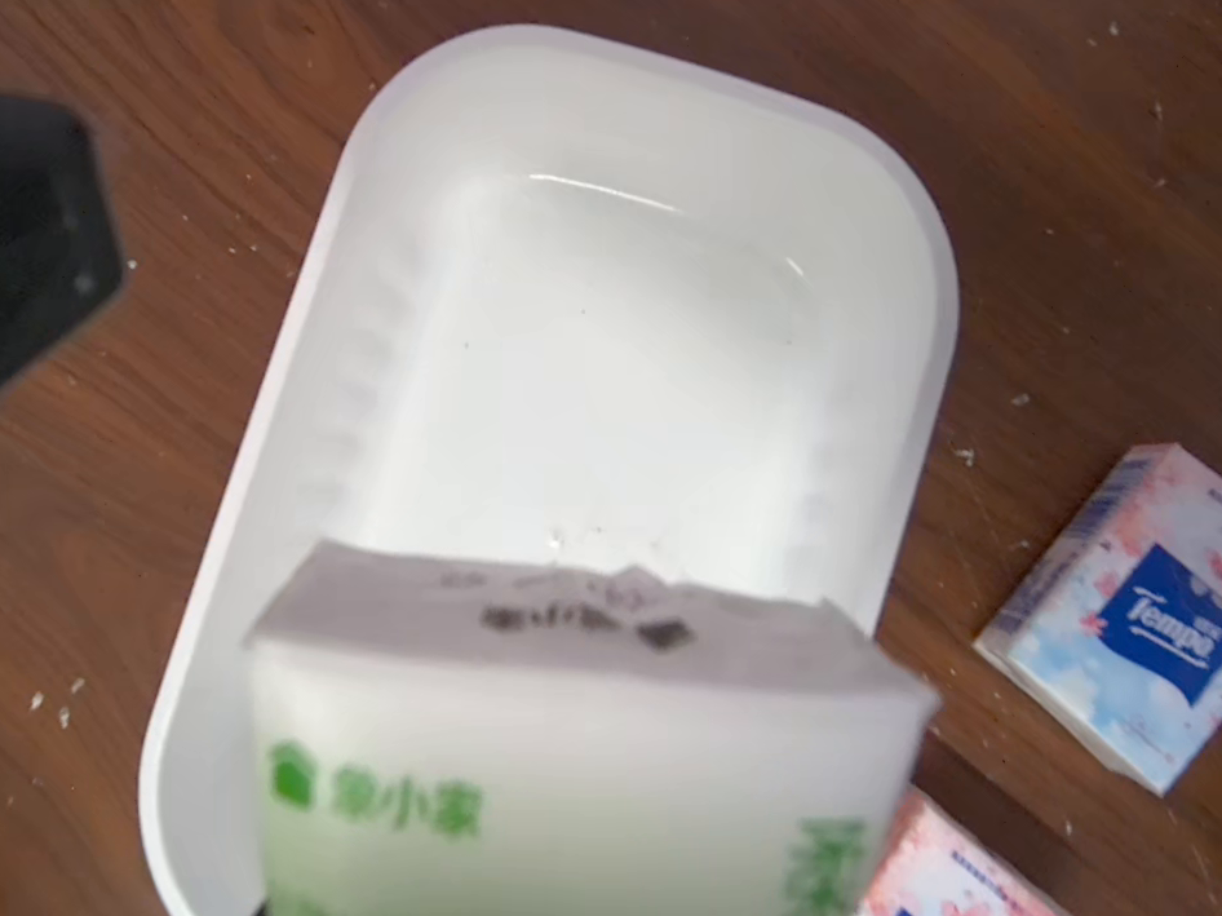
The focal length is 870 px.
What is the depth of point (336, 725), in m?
0.068
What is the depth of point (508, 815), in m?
0.068
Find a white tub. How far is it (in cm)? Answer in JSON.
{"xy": [602, 336], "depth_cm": 29.0}
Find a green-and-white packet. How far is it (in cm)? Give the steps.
Position in the image: (563, 793)
Edge pixels: (265, 866), (875, 866)
Apparent size = 875 - 265 = 610 px
Real size ~ 4.9 cm
Distance from the camera = focal length * real size / apparent size = 870 * 4.9 / 610 = 7.0 cm
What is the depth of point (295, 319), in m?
0.244
